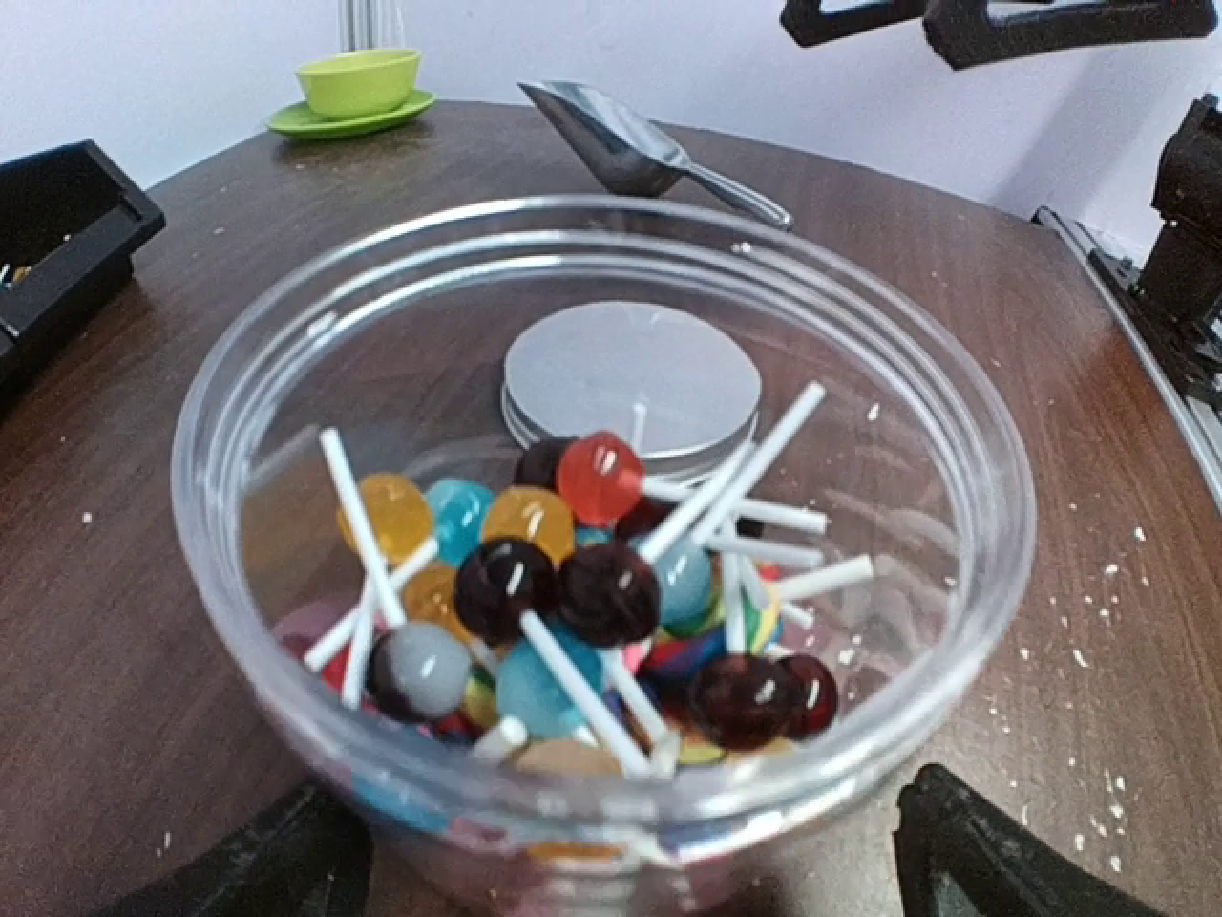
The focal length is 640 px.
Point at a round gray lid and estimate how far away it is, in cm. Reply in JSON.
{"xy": [596, 362], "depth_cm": 20.9}
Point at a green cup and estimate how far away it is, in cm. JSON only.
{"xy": [354, 85], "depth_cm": 42.4}
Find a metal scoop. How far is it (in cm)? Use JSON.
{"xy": [631, 153], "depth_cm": 31.3}
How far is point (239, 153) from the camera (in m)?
0.422
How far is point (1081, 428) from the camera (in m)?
0.234
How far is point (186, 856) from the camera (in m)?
0.097
